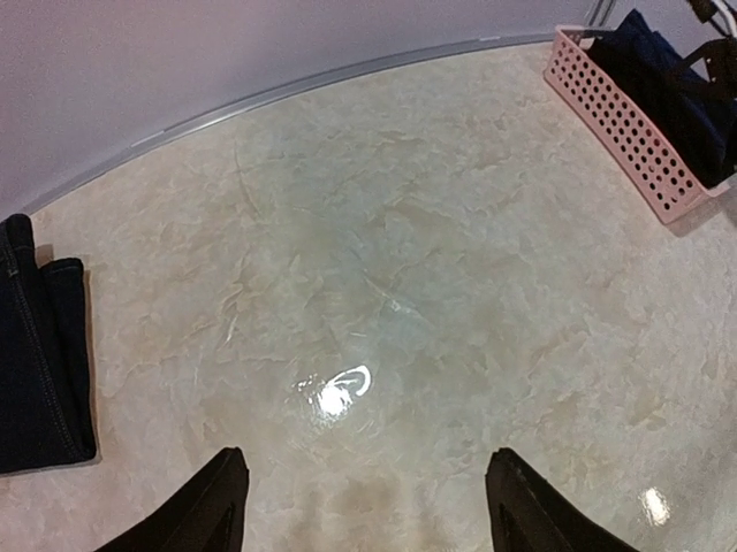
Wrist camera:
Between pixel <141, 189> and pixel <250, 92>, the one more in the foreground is pixel <141, 189>.
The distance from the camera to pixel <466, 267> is 34 cm.
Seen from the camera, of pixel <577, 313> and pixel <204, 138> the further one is pixel <204, 138>.
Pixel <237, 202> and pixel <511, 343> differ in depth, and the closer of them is pixel <511, 343>.
